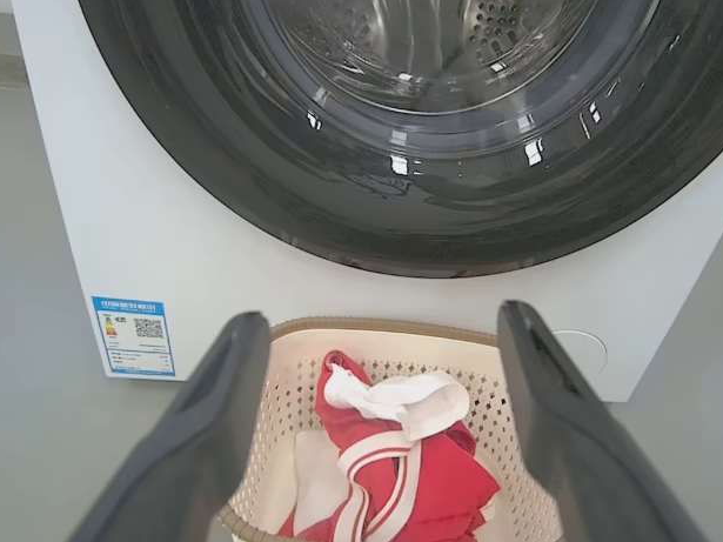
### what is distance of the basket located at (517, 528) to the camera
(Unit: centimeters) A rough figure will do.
50 cm

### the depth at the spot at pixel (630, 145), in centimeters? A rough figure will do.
40 cm

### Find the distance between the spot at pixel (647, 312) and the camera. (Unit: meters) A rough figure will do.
0.55 m

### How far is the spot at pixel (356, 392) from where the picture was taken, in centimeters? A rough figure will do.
47 cm

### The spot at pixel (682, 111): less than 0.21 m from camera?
no

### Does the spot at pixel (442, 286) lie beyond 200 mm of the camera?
yes

